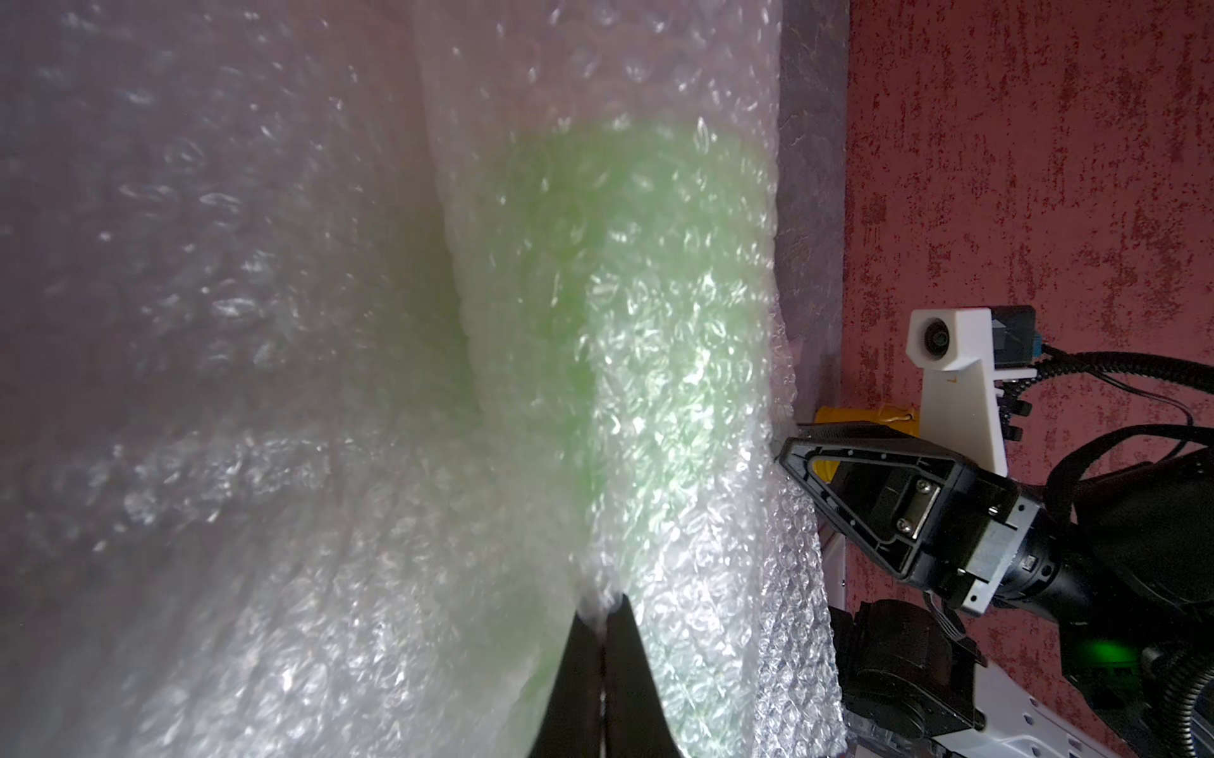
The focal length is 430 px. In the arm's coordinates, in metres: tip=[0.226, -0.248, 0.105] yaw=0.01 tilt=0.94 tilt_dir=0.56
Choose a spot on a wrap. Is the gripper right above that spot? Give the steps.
Wrap: pixel (602, 601)
Spot straight below the gripper: (442, 534)
Gap right in the picture: about -0.008 m (measured parallel to the ground, though from here the point appears right of the landing spot)
Gap up in the picture: about 0.009 m (measured parallel to the ground, though from here the point appears below the landing spot)
Picture right, in the arm's axes = (cos(yaw), sin(yaw)) = (cos(0.01), sin(0.01)) = (1.000, 0.010)
Picture up, in the arm's axes = (-sin(yaw), cos(yaw)) = (-0.010, 1.000)
Move = gap right * picture right + gap up * picture up = -0.008 * (1.000, 0.010) + 0.009 * (-0.010, 1.000) = (-0.008, 0.009) m
Goal = tip + move = (0.226, -0.248) + (-0.008, 0.009) = (0.218, -0.239) m
Distance to move = sqrt((-0.008)^2 + 0.009^2) = 0.012 m
Lined up (within 0.02 m)? 0.012 < 0.02, so yes
